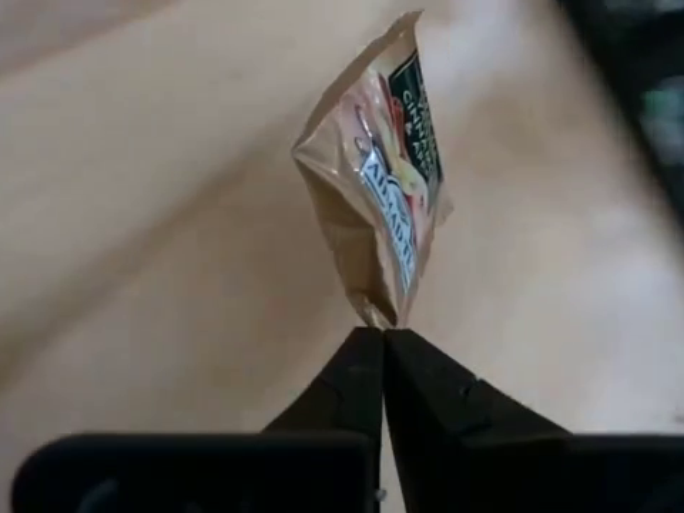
The surface at (39, 275) appears at a camera distance of 8.3 centimetres.
The scene depth at the surface at (522, 107) is 22.6 centimetres.
The surface at (137, 388) and the small tan tea sachet at pixel (379, 193) are 6.4 centimetres apart.
In the real scene, the surface at (502, 257) and the surface at (301, 117) are separated by 9.9 centimetres, point to point.
In the real scene, the surface at (39, 275) and the surface at (69, 398) are separated by 2.3 centimetres, point to point.
The surface at (301, 117) is at a depth of 13.2 centimetres.
Between the surface at (502, 257) and the surface at (69, 398), the lens is nearest to the surface at (69, 398).
